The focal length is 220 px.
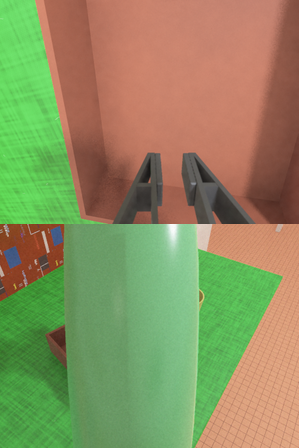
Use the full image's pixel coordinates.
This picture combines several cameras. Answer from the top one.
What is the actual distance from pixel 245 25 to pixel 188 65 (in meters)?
0.047

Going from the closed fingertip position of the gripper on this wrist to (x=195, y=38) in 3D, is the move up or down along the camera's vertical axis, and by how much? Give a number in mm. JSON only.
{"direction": "up", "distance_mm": 75}

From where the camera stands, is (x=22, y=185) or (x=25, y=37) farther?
(x=22, y=185)

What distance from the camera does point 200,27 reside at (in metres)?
0.160

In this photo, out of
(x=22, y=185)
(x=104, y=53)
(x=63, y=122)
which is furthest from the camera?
(x=22, y=185)

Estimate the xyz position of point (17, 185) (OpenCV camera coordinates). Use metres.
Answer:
(-0.168, 0.094, 0.287)

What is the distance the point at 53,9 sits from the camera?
135mm

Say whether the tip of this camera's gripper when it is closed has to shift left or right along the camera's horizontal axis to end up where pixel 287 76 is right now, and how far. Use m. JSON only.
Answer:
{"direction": "right", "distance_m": 0.089}

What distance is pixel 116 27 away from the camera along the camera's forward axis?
0.173 metres

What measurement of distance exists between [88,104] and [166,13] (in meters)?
0.093

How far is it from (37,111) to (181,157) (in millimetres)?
151

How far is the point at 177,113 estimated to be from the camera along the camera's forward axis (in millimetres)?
191

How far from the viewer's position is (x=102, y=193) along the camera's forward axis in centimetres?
21.8

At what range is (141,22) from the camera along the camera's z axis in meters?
0.168

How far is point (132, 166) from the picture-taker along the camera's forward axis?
0.742 ft

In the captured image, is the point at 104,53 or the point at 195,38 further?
the point at 104,53

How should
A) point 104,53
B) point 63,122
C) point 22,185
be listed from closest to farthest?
point 63,122
point 104,53
point 22,185

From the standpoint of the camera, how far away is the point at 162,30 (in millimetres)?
166

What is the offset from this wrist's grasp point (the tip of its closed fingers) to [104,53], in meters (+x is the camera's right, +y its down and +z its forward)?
(-0.046, -0.070, 0.088)

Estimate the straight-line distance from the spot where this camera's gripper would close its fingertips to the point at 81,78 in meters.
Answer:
0.108

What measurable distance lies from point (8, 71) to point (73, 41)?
0.337 feet

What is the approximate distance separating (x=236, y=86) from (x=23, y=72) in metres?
0.192

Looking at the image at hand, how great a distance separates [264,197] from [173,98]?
0.125m

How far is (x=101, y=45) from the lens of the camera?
7.16 inches

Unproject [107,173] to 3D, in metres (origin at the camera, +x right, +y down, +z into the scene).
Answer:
(-0.044, 0.065, 0.237)

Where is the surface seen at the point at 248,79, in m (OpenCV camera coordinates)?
(0.074, -0.024, 0.166)

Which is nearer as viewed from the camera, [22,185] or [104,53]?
[104,53]
